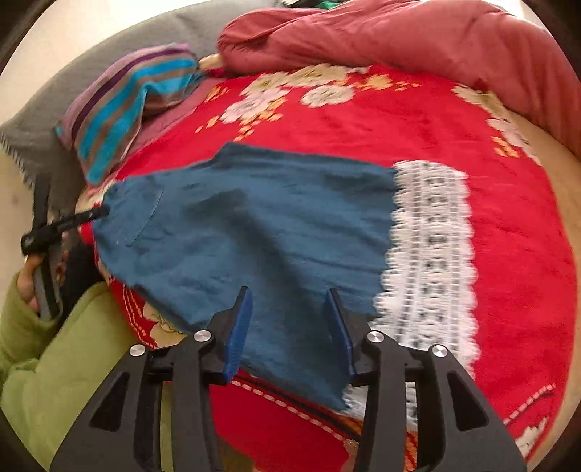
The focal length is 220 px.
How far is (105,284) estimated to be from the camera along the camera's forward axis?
0.928ft

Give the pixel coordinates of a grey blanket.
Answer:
(55, 120)

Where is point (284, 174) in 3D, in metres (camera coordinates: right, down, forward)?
(-0.005, -0.070, 0.234)

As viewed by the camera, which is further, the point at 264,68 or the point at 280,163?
the point at 264,68

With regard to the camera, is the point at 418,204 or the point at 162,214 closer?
the point at 418,204

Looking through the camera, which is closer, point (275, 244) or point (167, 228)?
point (275, 244)

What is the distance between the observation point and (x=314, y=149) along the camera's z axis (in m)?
0.27

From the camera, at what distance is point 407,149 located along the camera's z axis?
223 millimetres

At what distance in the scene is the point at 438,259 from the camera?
0.12 m

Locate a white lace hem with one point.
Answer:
[432,247]

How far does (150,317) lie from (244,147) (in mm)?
239

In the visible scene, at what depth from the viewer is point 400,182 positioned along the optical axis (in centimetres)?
17.9

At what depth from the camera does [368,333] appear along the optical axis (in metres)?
0.08

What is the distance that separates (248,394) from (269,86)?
62.3 cm

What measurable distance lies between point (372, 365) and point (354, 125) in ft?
1.01

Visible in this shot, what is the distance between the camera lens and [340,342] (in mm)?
83

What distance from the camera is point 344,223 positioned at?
0.589ft

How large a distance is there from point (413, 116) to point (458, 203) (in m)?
0.21

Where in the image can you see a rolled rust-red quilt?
[399,40]

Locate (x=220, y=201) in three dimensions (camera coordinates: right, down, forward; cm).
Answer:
(-7.5, -4.1, 23.6)
